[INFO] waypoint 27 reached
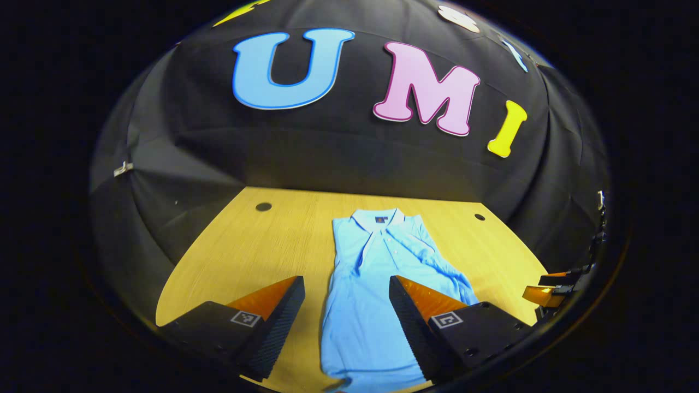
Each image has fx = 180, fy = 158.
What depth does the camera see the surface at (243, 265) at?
about 30.9 cm

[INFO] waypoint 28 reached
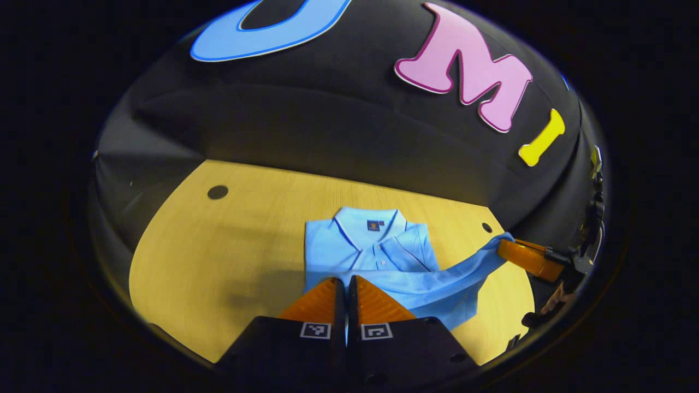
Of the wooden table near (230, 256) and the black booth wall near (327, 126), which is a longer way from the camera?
the black booth wall

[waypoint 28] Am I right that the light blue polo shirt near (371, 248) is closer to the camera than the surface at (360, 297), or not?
no

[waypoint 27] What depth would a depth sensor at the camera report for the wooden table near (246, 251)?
about 34.5 cm

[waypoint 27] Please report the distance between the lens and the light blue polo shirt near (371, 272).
about 34.1 cm

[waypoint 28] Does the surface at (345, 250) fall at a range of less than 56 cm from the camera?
yes

